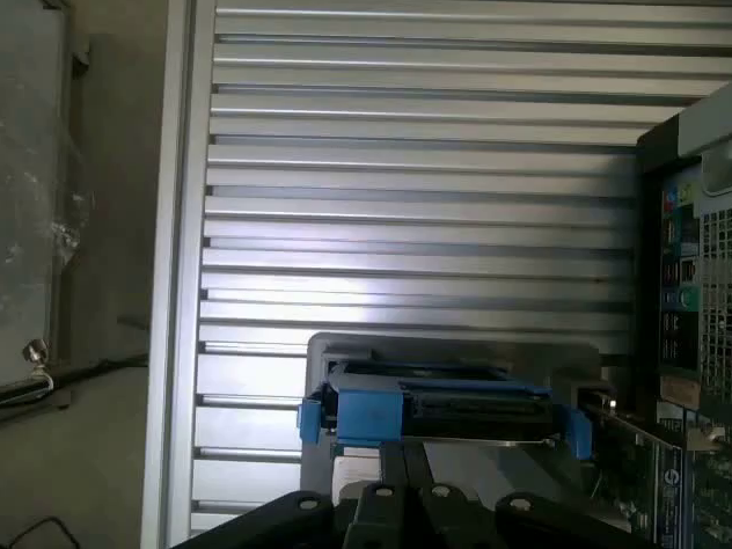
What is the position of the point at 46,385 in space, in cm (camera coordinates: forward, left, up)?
(41.8, 29.6, -10.3)

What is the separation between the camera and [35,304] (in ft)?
3.506

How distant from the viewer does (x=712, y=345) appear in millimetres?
267

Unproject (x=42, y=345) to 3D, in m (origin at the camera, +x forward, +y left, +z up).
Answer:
(0.429, 0.308, -0.068)

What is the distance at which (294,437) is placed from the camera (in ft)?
1.108

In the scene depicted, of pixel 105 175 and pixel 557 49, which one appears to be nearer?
pixel 557 49

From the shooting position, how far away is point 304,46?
35.7 centimetres

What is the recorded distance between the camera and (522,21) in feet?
1.152

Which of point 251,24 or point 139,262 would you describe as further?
point 139,262

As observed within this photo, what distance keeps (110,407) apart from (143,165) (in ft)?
2.110

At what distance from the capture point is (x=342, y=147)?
35.0cm

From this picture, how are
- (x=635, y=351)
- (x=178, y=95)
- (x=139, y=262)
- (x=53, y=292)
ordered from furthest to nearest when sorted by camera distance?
(x=139, y=262), (x=53, y=292), (x=178, y=95), (x=635, y=351)

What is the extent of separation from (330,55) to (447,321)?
22.4 cm

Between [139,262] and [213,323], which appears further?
[139,262]

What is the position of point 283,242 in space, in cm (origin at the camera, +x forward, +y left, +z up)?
(34.7, 6.3, 2.4)

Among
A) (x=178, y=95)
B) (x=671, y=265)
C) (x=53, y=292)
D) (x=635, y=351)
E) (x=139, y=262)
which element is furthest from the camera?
(x=139, y=262)

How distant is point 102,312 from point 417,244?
112.5 cm

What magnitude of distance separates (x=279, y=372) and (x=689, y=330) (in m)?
0.279

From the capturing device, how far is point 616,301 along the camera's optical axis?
13.32 inches

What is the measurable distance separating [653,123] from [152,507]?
476 millimetres

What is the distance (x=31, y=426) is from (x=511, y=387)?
139.5 cm

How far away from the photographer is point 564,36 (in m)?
0.349

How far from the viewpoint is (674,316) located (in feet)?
0.987
